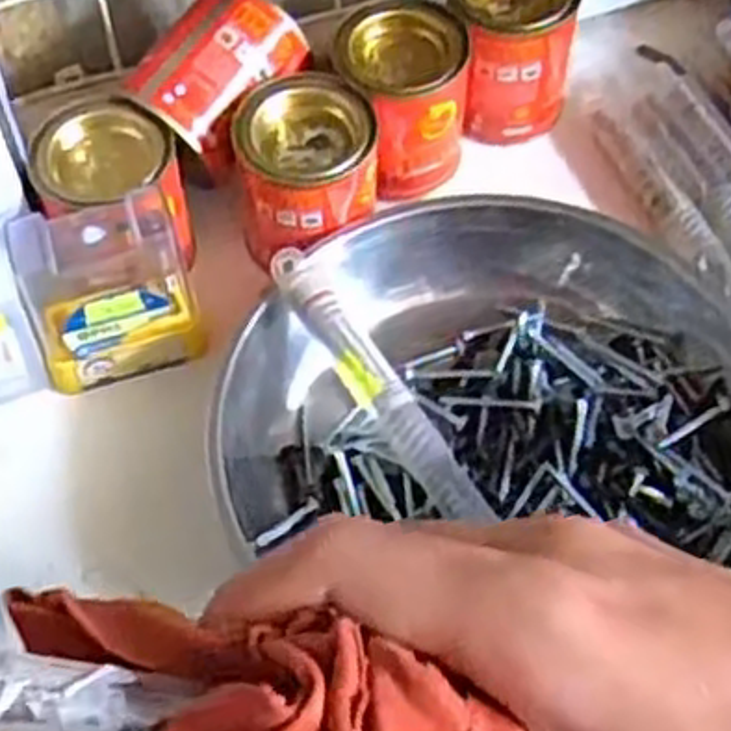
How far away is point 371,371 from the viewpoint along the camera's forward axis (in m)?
0.433

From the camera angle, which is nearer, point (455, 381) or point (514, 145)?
point (455, 381)

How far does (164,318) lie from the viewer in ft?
1.523

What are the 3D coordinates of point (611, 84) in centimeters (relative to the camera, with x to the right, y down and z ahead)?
(11.1, -12.8, 55.2)

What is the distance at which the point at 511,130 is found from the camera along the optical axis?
539mm

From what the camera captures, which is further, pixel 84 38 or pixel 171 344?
pixel 84 38

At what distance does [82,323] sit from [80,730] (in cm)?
24.2

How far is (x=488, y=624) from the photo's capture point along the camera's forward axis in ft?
0.721

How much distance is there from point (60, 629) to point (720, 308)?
0.980ft

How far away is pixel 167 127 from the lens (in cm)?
46.3

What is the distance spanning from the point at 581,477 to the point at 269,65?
0.665 feet

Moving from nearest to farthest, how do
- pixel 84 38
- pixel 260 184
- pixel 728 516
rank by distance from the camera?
pixel 728 516 < pixel 260 184 < pixel 84 38

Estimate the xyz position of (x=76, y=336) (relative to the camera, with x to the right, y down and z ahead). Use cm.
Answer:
(-10.8, -1.1, 44.8)

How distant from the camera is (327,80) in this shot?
48.1 centimetres

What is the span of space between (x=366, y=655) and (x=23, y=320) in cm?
25.8

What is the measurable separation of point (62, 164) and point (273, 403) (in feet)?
0.404

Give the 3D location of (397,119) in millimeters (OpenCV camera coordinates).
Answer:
(13, -100, 488)

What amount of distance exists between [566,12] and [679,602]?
336 mm

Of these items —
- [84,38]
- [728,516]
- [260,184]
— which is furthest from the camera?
[84,38]

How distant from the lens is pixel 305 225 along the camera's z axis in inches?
18.47

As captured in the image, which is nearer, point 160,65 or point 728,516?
point 728,516

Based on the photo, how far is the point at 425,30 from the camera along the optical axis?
493 mm

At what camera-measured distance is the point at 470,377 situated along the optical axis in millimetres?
466
